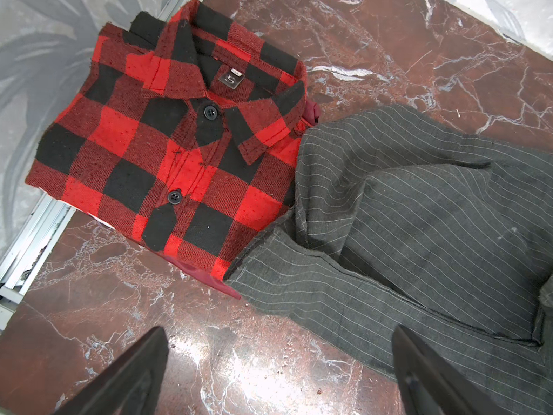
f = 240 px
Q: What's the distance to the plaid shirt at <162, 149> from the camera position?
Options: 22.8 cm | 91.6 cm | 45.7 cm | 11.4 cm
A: 22.8 cm
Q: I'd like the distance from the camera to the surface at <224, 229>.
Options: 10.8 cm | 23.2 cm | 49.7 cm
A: 23.2 cm
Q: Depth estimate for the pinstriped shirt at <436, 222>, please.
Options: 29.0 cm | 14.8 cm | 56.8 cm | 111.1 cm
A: 29.0 cm
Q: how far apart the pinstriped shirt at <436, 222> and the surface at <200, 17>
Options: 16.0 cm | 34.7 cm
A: 34.7 cm
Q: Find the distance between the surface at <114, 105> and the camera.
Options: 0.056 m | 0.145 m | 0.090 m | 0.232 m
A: 0.232 m
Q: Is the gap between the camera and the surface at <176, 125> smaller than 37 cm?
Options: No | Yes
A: Yes
